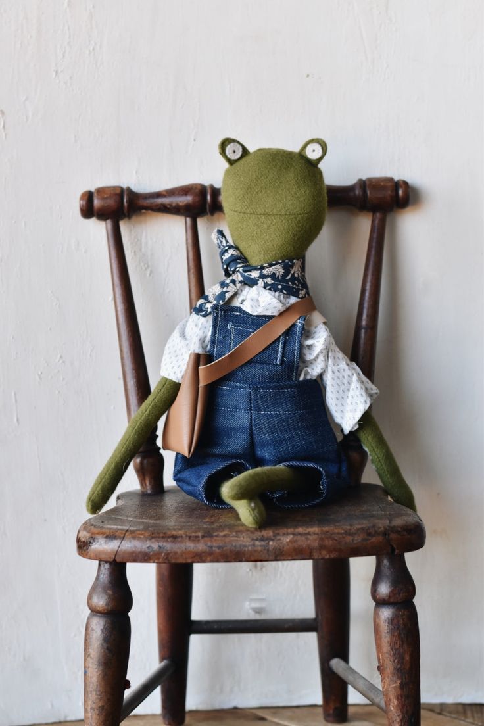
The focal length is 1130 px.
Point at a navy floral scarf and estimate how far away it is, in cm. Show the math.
Pixel: (251, 276)
Edge pixels: (200, 298), (305, 274)
Span in the image = sqrt((305 - 200)^2 + (298 - 274)^2) = 108 px
Physical span: about 9.3 cm
Distance = focal length * physical span / span in the image = 1130 * 9.3 / 108 = 97.3 cm
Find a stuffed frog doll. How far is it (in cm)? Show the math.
Pixel: (281, 377)
Edge pixels: (258, 525), (273, 150)
Span in the image = sqrt((273 - 258)^2 + (525 - 150)^2) = 375 px
Physical span: about 32.1 cm
Distance = focal length * physical span / span in the image = 1130 * 32.1 / 375 = 96.7 cm
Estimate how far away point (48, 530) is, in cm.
110.2
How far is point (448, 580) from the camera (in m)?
1.127
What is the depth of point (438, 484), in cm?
111.7
